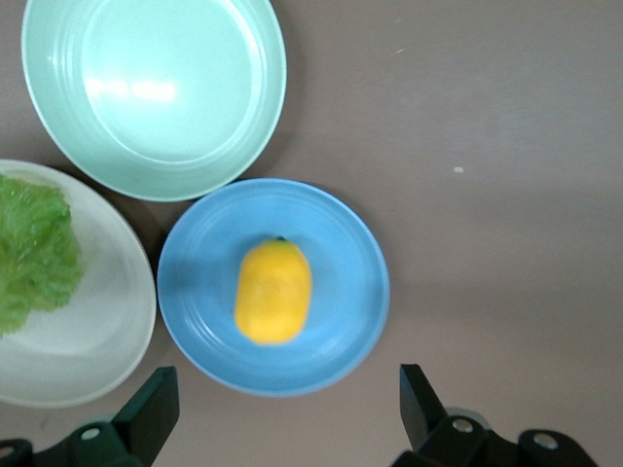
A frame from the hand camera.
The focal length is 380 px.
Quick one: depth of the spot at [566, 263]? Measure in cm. Approx. 33.5 centimeters
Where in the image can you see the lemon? [274, 292]
